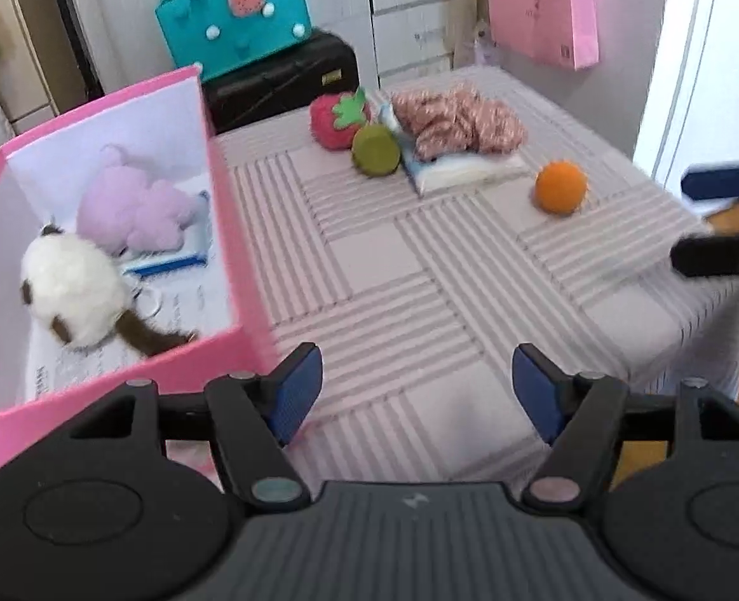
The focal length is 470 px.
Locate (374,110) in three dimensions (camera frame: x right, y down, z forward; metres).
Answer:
(0.003, -0.197, 0.469)

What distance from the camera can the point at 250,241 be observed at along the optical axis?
362mm

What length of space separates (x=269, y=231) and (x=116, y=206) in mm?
126

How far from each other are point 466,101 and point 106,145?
1.032 ft

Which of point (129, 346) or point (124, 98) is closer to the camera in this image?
point (129, 346)

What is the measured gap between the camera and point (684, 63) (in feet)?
2.37

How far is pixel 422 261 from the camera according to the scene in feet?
1.08

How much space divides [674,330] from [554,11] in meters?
0.86

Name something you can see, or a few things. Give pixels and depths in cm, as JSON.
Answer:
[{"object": "black suitcase", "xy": [283, 82], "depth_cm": 88.9}, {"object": "lilac plush", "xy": [134, 210], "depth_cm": 32.7}, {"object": "pink patterned cloth", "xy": [458, 124], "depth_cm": 34.8}, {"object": "red strawberry plush", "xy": [337, 121], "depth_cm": 39.8}, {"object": "green plush", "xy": [375, 151], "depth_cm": 37.6}, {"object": "pink box", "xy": [226, 238], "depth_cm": 21.3}]

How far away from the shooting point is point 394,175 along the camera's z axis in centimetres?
39.5

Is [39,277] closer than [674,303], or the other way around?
[39,277]

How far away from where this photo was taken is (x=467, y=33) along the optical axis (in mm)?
1226

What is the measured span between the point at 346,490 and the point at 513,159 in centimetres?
35.9

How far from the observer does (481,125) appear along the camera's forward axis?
0.34 m

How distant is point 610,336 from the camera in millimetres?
273

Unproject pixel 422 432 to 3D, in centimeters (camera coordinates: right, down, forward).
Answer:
(2.8, 7.2, 25.2)

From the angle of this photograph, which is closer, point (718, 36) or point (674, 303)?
point (674, 303)

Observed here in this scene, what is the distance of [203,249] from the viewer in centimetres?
34.6
